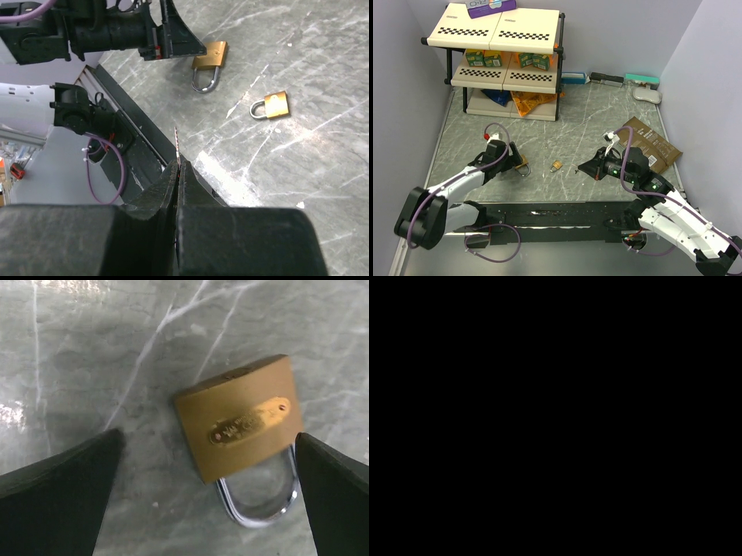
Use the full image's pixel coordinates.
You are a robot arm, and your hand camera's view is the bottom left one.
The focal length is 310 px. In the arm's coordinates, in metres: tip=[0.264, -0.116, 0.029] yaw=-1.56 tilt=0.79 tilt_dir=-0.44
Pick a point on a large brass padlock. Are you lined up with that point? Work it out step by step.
Large brass padlock: at (239, 418)
Going straight down, the gripper lands at: (203, 435)
Offset right in the picture ≈ 0.020 m
Offset up in the picture ≈ 0.008 m
Picture right, in the arm's axes = (cos(yaw), sin(yaw)) = (cos(-1.56), sin(-1.56)) = (0.011, -1.000)
Picture up, in the arm's axes = (-sin(yaw), cos(yaw)) = (1.000, 0.011)
Move = offset right × picture right + offset up × picture up = 0.020 × (0.011, -1.000) + 0.008 × (1.000, 0.011) = (0.008, -0.020) m
New position = tip + move = (0.264, -0.116) + (0.008, -0.020) = (0.272, -0.136) m
Length of the move = √(0.008² + (-0.020)²) = 0.022 m
Lined up (within 0.02 m)? 0.022 ≥ 0.02, so no
